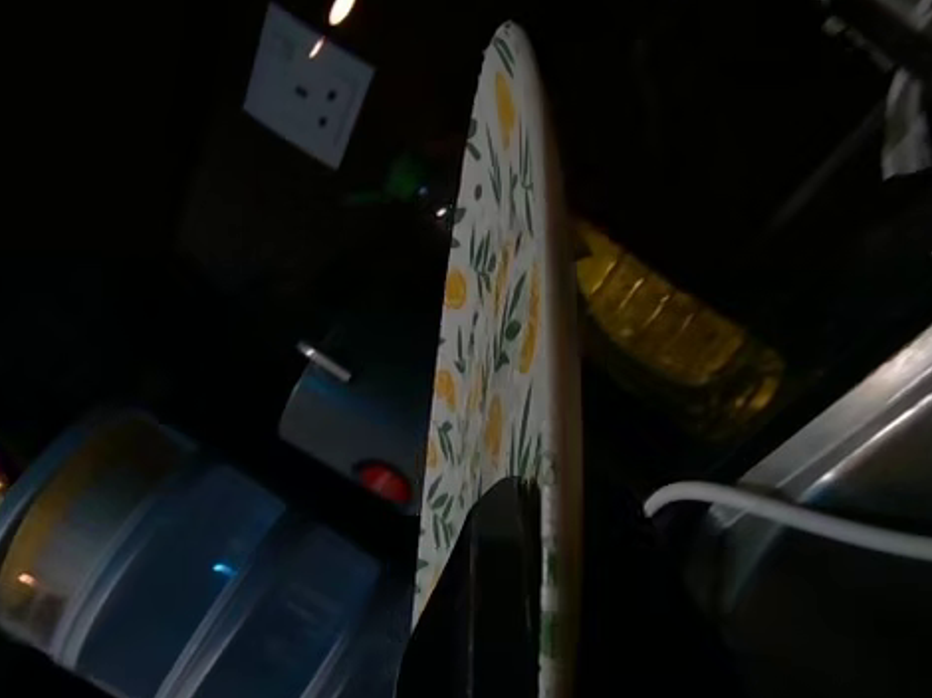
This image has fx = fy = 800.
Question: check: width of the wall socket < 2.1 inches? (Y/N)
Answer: N.

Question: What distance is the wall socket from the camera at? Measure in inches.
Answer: Approximately 21.3 inches.

